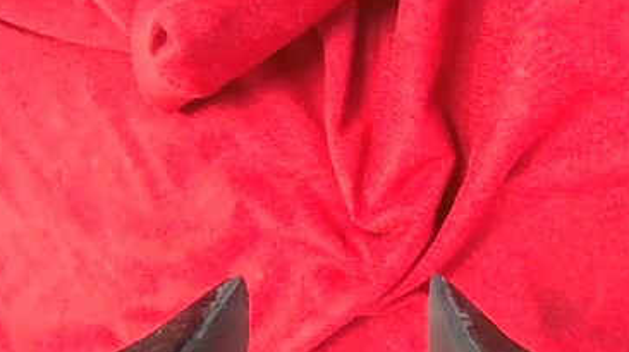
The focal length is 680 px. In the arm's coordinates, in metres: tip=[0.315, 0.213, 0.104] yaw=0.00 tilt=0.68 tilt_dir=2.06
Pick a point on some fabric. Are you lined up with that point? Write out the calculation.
Fabric: at (557, 55)
Spot straight below the gripper: (435, 198)
Offset right in the picture ≈ 0.036 m
Offset up in the picture ≈ 0.047 m
Picture right, in the arm's axes = (cos(yaw), sin(yaw)) = (cos(0.00), sin(0.00)) = (1.000, 0.000)
Picture up, in the arm's axes = (-sin(yaw), cos(yaw)) = (0.000, 1.000)
Move = offset right × picture right + offset up × picture up = 0.036 × (1.000, 0.000) + 0.047 × (0.000, 1.000) = (0.036, 0.047) m
Goal = tip + move = (0.315, 0.213) + (0.036, 0.047) = (0.351, 0.260) m
Length of the move = √(0.036² + 0.047²) = 0.059 m
Lined up (within 0.02 m)? 0.059 ≥ 0.02, so no
